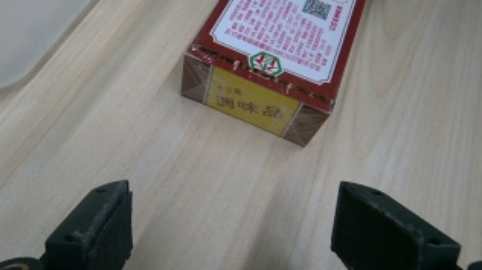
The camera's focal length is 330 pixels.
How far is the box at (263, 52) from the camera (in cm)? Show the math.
Actual span ≈ 5.8 cm
Edge pixels: (199, 33), (341, 75)
Span in pixels = √((341 - 199)² + (75 - 33)²) = 148 px
Distance = focal length × actual span / span in pixels = 330 × 5.8 / 148 = 12.9 cm
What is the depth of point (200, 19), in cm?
16.7
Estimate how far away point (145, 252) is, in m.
0.117
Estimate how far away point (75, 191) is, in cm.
12.3
